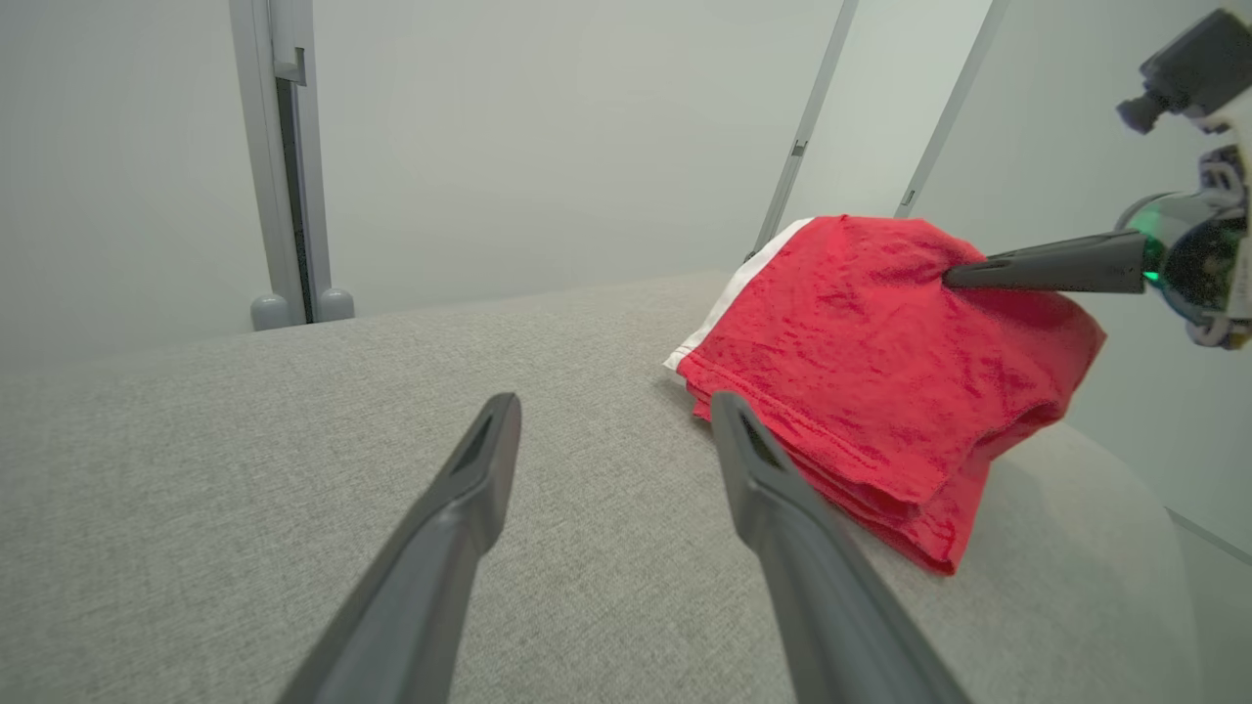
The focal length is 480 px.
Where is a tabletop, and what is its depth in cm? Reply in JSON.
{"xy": [292, 440], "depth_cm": 21.0}
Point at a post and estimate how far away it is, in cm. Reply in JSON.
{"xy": [285, 167], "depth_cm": 51.8}
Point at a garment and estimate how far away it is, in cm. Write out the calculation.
Location: (862, 373)
Endpoints: (756, 272), (1013, 445)
Size in the image = √((1013 − 756)² + (445 − 272)²) = 310 px
True size ≈ 16.2 cm
Depth = focal length × true size ÷ size in the image = 480 × 16.2 ÷ 310 = 25.1 cm
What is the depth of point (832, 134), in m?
1.12
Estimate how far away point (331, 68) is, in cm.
49.3
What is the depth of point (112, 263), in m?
0.45
